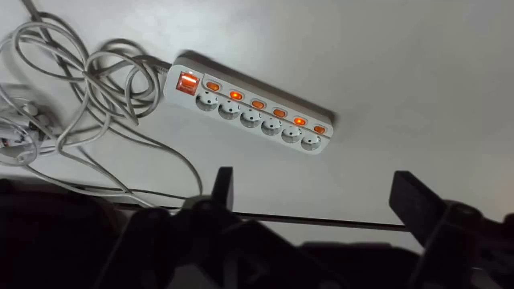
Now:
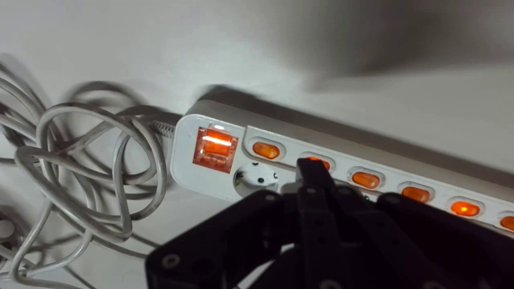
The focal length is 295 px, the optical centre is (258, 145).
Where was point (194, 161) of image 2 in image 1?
[176, 88]
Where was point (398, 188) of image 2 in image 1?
[272, 109]
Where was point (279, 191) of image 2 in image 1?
[217, 107]
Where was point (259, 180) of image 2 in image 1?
[208, 101]
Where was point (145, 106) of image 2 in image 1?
[148, 56]
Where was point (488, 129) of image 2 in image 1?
[315, 87]
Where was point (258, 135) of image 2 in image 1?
[210, 78]
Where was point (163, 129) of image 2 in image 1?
[159, 69]
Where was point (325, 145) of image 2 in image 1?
[241, 87]
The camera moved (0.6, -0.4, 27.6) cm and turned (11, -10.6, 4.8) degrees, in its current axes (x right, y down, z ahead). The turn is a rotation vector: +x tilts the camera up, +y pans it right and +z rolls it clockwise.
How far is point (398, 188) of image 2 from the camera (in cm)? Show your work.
Same point in image 1: (272, 109)
Lens distortion: small
Without the rotation = (272, 109) rotated by (-11, 10.6, -4.8) degrees = (327, 162)
Disparity in x = 327 - 398 = -71 px
Pixels from centre = 327 - 258 = 69 px
Depth = (focal length * move right - pixels from centre * move ahead) / disparity = (295 * 0.6 - 69 * 27.6) / (-71) = (177 - 1904.4) / (-71) = -1727.4 / (-71) = 24.3 cm
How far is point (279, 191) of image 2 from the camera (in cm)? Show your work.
Same point in image 1: (217, 107)
Lens distortion: small
Without the rotation = (217, 107) rotated by (-11, 10.6, -4.8) degrees = (271, 165)
Disparity in y = 165 - 191 = -26 px
Pixels from centre = 165 - 145 = 20 px
Depth = (focal length * move down - pixels from centre * move ahead) / disparity = (295 * (-0.4) - 20 * 27.6) / (-26) = (-118 - 552) / (-26) = -670 / (-26) = 25.8 cm
